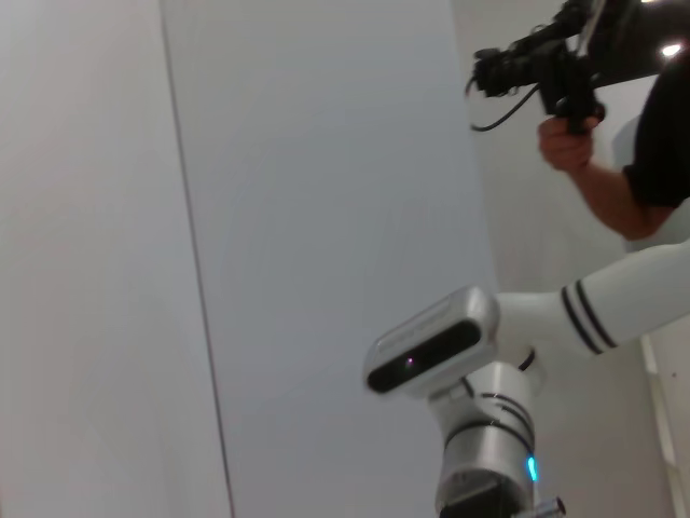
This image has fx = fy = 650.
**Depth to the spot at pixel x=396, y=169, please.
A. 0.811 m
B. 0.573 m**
A. 0.811 m

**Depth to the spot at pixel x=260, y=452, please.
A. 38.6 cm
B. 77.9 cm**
B. 77.9 cm

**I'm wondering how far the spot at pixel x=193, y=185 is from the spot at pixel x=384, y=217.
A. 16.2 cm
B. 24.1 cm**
B. 24.1 cm

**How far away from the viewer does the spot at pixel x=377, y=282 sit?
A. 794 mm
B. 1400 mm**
A. 794 mm

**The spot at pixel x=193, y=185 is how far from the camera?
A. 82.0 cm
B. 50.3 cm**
A. 82.0 cm

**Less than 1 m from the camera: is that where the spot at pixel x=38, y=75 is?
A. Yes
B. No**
A. Yes

